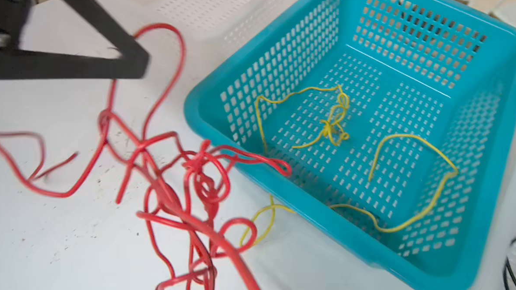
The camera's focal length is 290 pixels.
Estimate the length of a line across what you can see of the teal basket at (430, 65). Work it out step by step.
Real span ≈ 26.0 cm
Edges: (252, 39), (502, 179)
Span in the image = √((502 − 252)² + (179 − 39)²) = 287 px
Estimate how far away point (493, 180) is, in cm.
24.2
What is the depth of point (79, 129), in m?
0.360
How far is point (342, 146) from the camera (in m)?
0.375
